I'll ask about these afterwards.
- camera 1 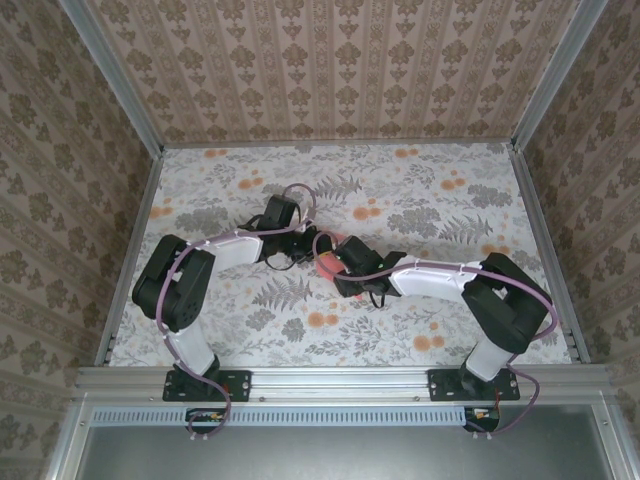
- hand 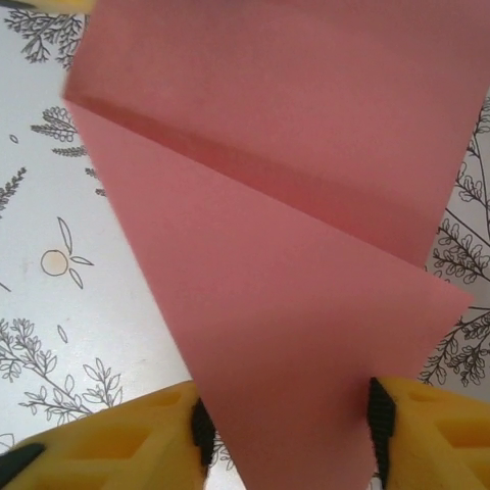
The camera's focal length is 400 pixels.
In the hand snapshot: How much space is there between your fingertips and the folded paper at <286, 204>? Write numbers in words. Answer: Five centimetres.
